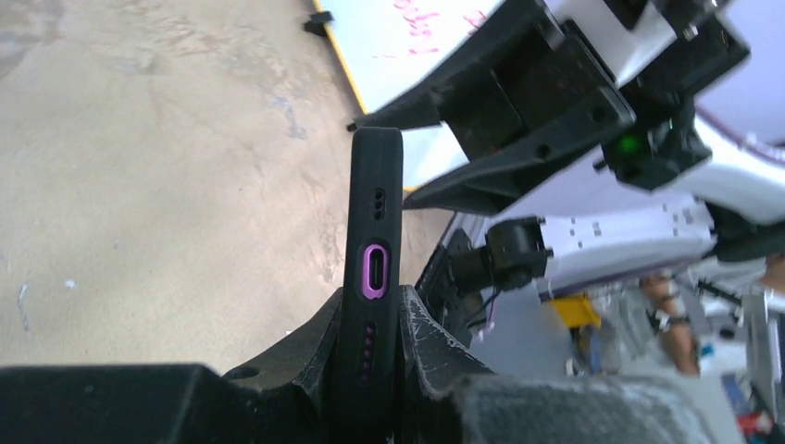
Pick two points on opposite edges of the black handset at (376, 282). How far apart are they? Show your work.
Real size ~ 1.2 cm
Endpoints: (343, 280), (398, 284)
Apparent size = sqrt((398 - 343)**2 + (284 - 280)**2) = 55 px
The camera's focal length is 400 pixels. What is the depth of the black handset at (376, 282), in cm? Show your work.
Depth = focal length * real size / apparent size = 400 * 1.2 / 55 = 8.7 cm
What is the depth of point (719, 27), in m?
0.190
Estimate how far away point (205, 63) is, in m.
0.387
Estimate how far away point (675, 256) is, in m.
0.491
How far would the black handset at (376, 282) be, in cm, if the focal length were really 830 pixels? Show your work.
Depth = focal length * real size / apparent size = 830 * 1.2 / 55 = 18.1 cm
